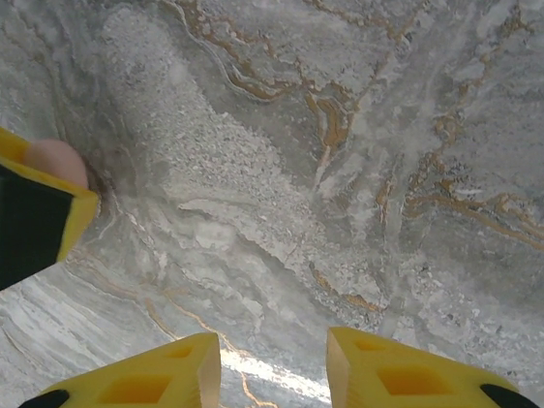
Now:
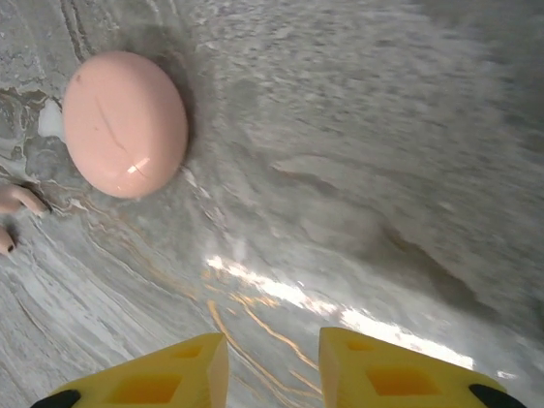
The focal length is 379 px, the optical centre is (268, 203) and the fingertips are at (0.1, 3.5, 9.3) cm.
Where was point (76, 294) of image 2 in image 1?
[53, 314]
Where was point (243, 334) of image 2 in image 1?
[170, 319]
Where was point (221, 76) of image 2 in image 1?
[149, 159]
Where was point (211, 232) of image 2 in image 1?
[146, 252]
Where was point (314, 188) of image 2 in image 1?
[201, 217]
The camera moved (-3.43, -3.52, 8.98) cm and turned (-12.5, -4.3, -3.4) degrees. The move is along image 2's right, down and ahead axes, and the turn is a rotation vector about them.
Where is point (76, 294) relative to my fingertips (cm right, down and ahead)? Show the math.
Match in image 1: (53, 314)
Lens distortion: small
Corrected for the turn = (53, 314) rotated by (12.5, 4.3, 3.4) degrees = (92, 215)
Parallax in y = 215 - 294 = -79 px
Pixels from centre = 215 - 203 = 12 px
Depth = (focal length * move down - pixels from centre * move ahead) / parallax = (379 * (-3.52) - 12 * 8.98) / (-79) = (-1334.08 - 107.76) / (-79) = -1441.84 / (-79) = 18.3 cm
Right of the camera = (x - centre x) * depth / focal length = (76 - 268) * 18.3 / 379 = -9.3 cm
Down from the camera = (y - centre y) * depth / focal length = (294 - 203) * 18.3 / 379 = 4.4 cm
From the fingertips = (right, down, depth) - fingertips = (-9.3, 4.4, 18.3) - (0.1, 3.5, 9.3) = (-9.4, 0.9, 9.0) cm
Between the fingers? no
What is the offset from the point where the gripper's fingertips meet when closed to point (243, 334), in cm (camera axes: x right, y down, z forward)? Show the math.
Match in image 1: (170, 319)
Lens distortion: small
Corrected for the turn = (170, 319) rotated by (12.5, 4.3, 3.4) degrees = (199, 227)
Parallax in y = 227 - 334 = -107 px
Pixels from centre = 227 - 203 = 24 px
Depth = (focal length * move down - pixels from centre * move ahead) / parallax = (379 * (-3.52) - 24 * 8.98) / (-107) = (-1334.08 - 215.52) / (-107) = -1549.6 / (-107) = 14.5 cm
Right of the camera = (x - centre x) * depth / focal length = (243 - 268) * 14.5 / 379 = -1.0 cm
Down from the camera = (y - centre y) * depth / focal length = (334 - 203) * 14.5 / 379 = 5.0 cm
From the fingertips = (right, down, depth) - fingertips = (-1.0, 5.0, 14.5) - (0.1, 3.5, 9.3) = (-1.1, 1.5, 5.2) cm
Between the fingers? no
